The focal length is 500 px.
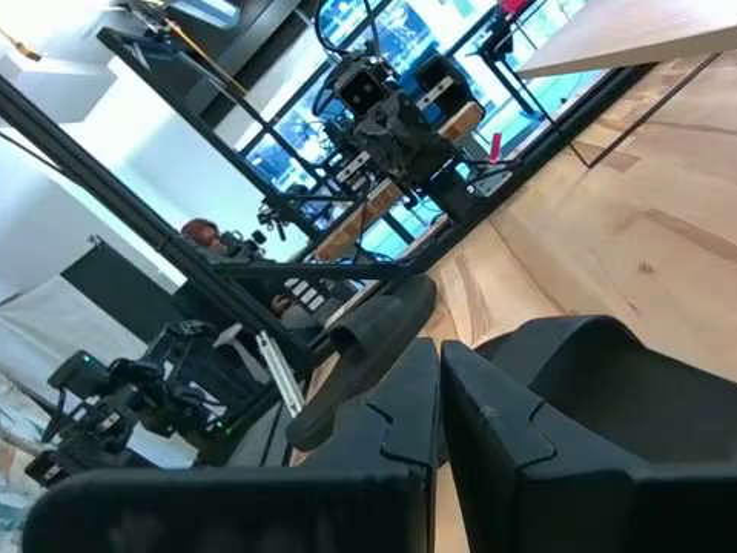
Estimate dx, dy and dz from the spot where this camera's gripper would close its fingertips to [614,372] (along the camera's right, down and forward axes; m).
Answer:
(0.119, 0.035, 0.162)

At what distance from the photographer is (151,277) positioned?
367.9 cm

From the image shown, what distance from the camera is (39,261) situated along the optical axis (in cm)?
364.4

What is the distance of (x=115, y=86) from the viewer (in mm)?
3912

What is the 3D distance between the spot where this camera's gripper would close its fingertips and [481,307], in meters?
0.447

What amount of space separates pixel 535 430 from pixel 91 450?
78.8cm

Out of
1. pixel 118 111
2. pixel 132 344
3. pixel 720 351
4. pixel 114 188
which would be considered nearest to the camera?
pixel 720 351

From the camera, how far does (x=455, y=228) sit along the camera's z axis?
2.489 feet

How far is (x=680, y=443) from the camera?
22.5 centimetres

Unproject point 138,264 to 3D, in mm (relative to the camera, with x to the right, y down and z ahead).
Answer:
(-1616, -82, 3670)

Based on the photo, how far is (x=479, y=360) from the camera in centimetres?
9.3

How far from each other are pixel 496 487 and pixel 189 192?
428.1cm

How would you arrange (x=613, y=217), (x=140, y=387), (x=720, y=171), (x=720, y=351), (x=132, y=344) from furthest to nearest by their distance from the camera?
1. (x=132, y=344)
2. (x=140, y=387)
3. (x=613, y=217)
4. (x=720, y=171)
5. (x=720, y=351)

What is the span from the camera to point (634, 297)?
362 mm

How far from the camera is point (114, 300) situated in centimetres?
353.6

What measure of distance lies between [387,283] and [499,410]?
72.9 cm

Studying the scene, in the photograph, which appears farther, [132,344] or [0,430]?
[132,344]

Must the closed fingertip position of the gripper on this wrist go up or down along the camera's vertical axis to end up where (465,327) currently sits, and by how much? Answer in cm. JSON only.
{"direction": "down", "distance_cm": 3.7}

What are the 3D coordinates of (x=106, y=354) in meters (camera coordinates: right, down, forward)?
(-1.684, 0.501, 3.357)

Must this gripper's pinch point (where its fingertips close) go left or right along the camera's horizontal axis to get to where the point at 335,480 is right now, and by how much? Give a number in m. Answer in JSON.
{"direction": "left", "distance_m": 0.020}

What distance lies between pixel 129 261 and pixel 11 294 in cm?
83.2

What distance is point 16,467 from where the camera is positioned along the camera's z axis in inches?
97.45

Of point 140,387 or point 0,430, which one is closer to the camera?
point 140,387

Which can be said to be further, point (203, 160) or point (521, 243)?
point (203, 160)

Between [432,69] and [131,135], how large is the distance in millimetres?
3965

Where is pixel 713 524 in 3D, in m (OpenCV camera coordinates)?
(0.026, 0.018, 0.035)

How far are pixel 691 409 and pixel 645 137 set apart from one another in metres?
0.400
